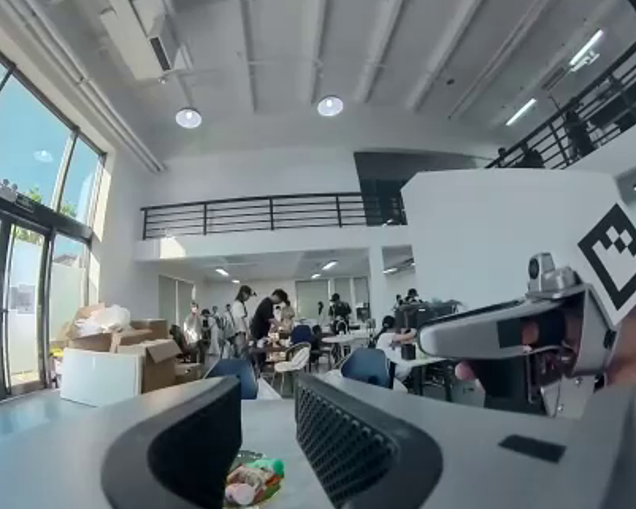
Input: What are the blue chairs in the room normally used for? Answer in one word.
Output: Sitting
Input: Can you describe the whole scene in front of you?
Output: I'm in a bright, high-ceilinged room with white walls, tall windows on the left and a railed balcony above. Several people are standing or sitting around tables and chairs in the background, and cardboard boxes are piled on the left. My two dark gripper fingers are in the foreground, with some colorful items between them.
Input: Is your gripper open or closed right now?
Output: My gripper is open, with a gap between its two fingers.
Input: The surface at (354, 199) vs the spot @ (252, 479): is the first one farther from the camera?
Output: Yes.
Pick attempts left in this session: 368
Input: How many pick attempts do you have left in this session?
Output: I have 368 pick attempts left in this session.
